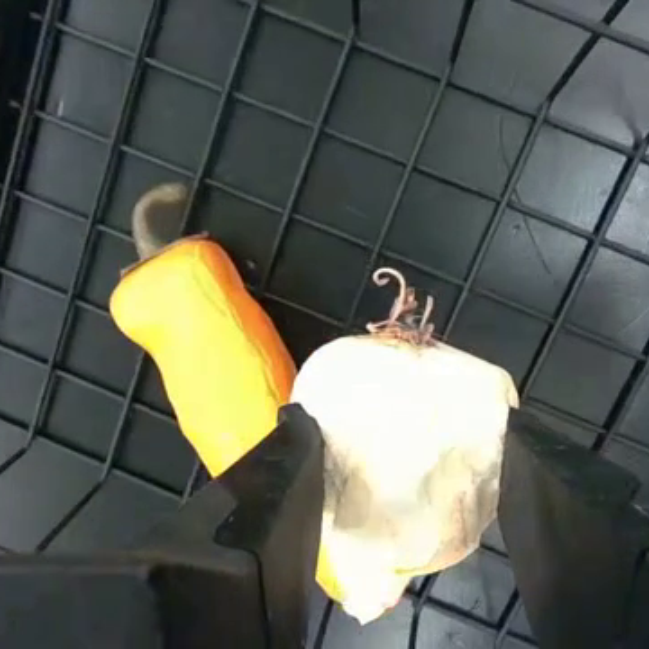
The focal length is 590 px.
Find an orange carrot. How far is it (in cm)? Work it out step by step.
Position in the image: (193, 352)
Opposite edges: (149, 354), (248, 292)
Apparent size = sqrt((248 - 149)**2 + (354 - 292)**2) = 117 px
Actual size ~ 3.0 cm
Depth = focal length * actual size / apparent size = 590 * 3.0 / 117 = 15.1 cm
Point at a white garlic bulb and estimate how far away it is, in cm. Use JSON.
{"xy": [404, 442], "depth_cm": 9.6}
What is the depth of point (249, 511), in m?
0.067
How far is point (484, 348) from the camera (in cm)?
17.6
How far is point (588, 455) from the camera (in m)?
0.083
